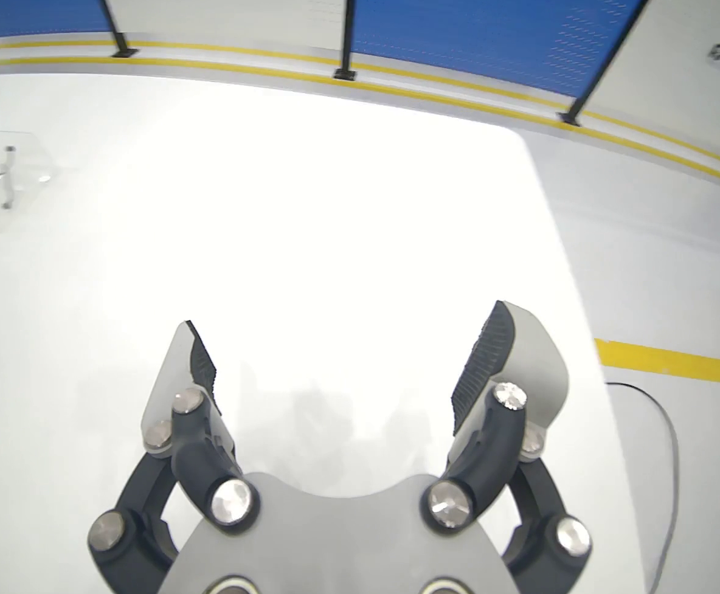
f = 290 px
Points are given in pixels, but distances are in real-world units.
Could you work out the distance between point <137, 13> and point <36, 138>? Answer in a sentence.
Point <137, 13> and point <36, 138> are 234.7 cm apart.
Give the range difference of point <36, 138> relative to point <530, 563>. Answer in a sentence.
Measured from the camera, point <36, 138> sits behind point <530, 563> by 25.0 cm.
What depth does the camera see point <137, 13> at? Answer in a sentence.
Point <137, 13> is at a depth of 166.3 cm.
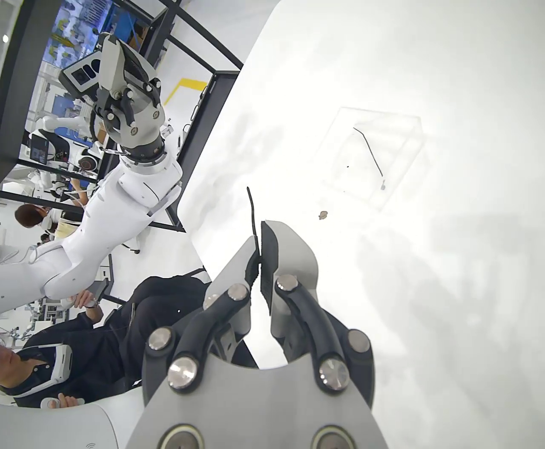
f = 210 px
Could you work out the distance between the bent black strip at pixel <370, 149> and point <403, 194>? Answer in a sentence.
The bent black strip at pixel <370, 149> and point <403, 194> are 7.2 cm apart.
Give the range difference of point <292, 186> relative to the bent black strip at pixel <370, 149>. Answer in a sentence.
Measured from the camera, point <292, 186> sits behind the bent black strip at pixel <370, 149> by 7.5 cm.
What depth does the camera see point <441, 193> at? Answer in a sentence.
Point <441, 193> is at a depth of 19.9 cm.
